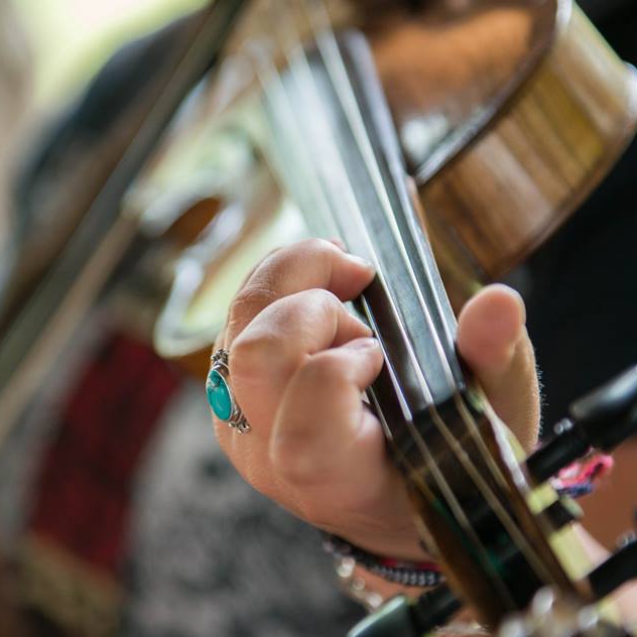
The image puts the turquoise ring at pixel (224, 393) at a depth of 15.5 in.
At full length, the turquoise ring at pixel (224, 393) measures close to 0.9 in.
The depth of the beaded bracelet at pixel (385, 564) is 16.1 in.
